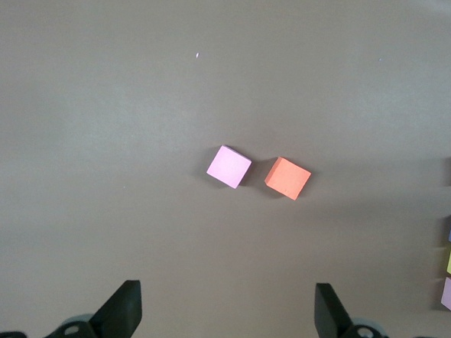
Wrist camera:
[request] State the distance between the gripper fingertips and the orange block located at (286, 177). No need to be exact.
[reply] It measures 41 cm.
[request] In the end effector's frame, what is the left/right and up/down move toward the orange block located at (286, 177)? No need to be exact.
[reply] Move the gripper 8 cm to the right and 4 cm up.
